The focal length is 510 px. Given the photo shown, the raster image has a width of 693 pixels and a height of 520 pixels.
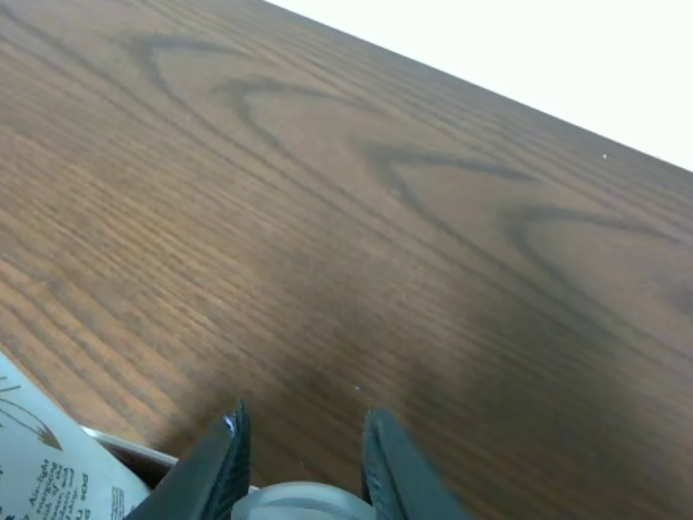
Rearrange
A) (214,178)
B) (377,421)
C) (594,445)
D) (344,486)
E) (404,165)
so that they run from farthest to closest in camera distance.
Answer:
(404,165) → (214,178) → (594,445) → (344,486) → (377,421)

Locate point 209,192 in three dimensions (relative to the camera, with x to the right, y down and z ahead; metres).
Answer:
(-0.082, -0.040, 0.299)

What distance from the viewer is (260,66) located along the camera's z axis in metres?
0.36

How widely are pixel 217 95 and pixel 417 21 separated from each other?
146mm

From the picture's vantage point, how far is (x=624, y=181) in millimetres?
344

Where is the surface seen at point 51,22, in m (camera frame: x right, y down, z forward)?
(-0.220, -0.177, 0.360)

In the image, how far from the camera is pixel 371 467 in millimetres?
76

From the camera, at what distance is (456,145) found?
1.123 feet

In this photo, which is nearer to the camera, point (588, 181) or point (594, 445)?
point (594, 445)

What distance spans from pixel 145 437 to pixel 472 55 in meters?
0.31

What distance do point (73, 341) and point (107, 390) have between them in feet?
0.11

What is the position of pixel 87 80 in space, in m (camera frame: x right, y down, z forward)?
(-0.178, -0.123, 0.334)

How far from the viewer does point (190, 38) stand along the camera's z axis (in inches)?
14.46

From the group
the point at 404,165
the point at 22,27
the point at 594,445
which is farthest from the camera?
the point at 22,27

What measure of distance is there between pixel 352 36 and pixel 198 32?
116 mm

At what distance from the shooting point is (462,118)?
356 millimetres

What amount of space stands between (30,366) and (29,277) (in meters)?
0.05

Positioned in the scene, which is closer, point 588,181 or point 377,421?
point 377,421

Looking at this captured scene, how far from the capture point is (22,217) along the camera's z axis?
0.900ft

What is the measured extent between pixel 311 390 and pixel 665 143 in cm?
27.6

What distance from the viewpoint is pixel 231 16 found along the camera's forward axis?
0.39 metres

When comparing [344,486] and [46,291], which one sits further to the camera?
[46,291]

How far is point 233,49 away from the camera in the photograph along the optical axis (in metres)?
0.37
